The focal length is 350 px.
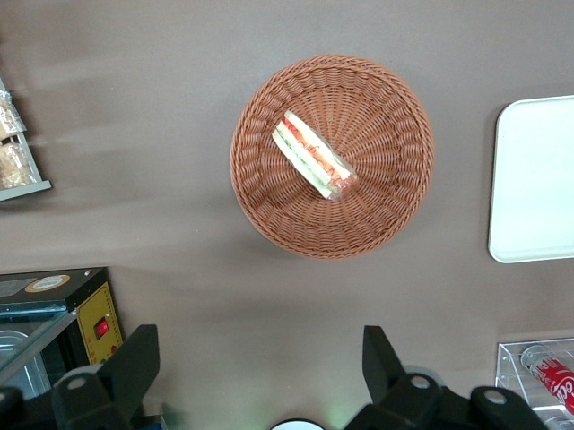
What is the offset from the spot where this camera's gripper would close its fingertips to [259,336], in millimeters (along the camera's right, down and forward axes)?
(-43, 164, 479)

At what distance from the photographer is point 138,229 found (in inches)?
23.10

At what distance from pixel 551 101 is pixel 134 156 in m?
0.650

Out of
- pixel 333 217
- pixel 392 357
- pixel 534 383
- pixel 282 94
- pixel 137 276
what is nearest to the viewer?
pixel 392 357

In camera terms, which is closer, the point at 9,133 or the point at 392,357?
the point at 392,357

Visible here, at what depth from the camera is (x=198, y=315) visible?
631 mm

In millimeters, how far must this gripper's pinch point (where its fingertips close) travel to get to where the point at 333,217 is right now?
415

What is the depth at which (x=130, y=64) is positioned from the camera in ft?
1.691

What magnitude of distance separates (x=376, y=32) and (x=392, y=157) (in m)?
0.182

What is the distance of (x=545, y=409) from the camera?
0.674m

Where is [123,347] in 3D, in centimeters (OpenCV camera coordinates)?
(-6.0, 4.6, 12.6)

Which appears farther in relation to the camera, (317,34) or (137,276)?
(137,276)

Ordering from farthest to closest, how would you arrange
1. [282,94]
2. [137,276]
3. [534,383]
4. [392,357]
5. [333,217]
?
[534,383] > [137,276] > [333,217] > [282,94] > [392,357]

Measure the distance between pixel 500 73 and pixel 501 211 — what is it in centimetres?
21.6

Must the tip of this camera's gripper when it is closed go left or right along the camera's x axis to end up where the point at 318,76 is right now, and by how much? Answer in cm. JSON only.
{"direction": "right", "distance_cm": 5.3}

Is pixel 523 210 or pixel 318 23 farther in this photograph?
pixel 523 210

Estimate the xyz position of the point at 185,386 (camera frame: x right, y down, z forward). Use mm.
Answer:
(-203, 326, 675)

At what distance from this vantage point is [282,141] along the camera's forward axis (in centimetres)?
49.8

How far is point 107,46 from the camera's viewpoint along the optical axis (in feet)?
1.669

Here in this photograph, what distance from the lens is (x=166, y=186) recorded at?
566 mm

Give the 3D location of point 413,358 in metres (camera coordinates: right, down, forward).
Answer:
(0.235, 0.263, 0.654)

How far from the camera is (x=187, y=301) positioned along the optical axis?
624 millimetres

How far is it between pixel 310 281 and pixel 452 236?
253 mm

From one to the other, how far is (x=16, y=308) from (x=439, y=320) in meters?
0.675

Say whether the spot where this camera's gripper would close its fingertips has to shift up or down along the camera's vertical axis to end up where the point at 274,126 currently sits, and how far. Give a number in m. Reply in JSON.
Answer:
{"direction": "up", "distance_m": 0.193}

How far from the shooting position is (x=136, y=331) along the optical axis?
13.7cm

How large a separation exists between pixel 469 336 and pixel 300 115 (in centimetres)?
50.4
